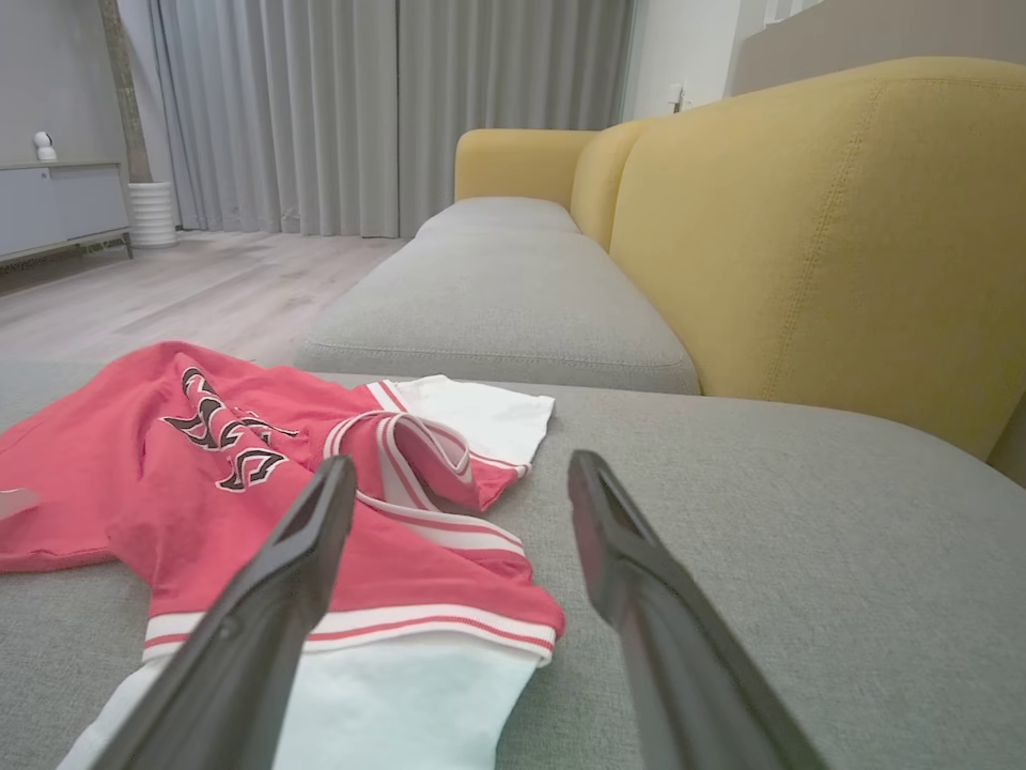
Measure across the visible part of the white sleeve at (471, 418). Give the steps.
Physical size ≈ 12.4 cm
Edge pixels: (379, 400), (546, 433)
Apparent size = √((546 − 379)² + (433 − 400)²) = 170 px
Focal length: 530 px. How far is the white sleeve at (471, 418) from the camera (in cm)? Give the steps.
Depth = focal length × physical size / apparent size = 530 × 12.4 / 170 = 38.7 cm
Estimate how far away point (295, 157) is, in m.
3.635
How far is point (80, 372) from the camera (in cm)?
49.0
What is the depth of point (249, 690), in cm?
6.5
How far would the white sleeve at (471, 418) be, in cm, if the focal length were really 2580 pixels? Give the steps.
Depth = focal length × physical size / apparent size = 2580 × 12.4 / 170 = 188.2 cm
